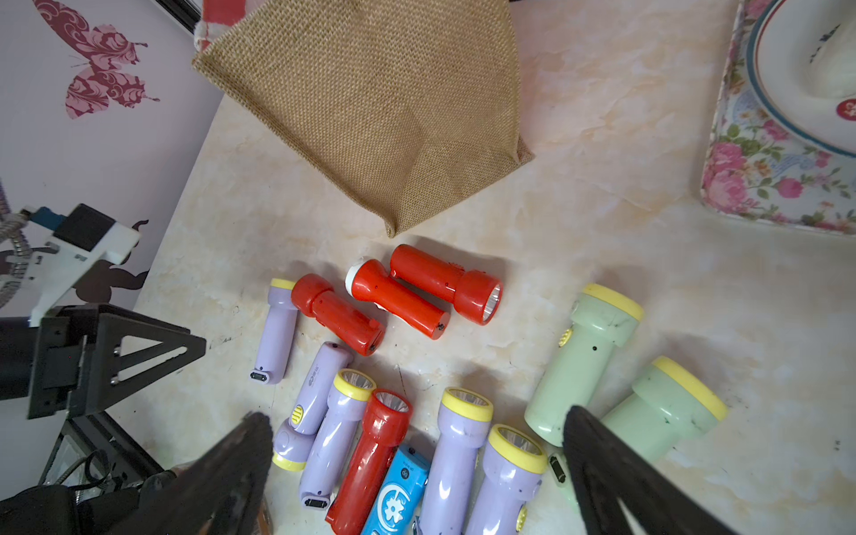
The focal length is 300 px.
> Check the distance from my fingertips to the floral tray @ 771,179.
[A] 9 inches [B] 14 inches
[B] 14 inches
> Check the distance from my fingertips to the lilac flashlight @ 515,458.
[A] 11 inches [B] 18 inches [C] 7 inches
[C] 7 inches
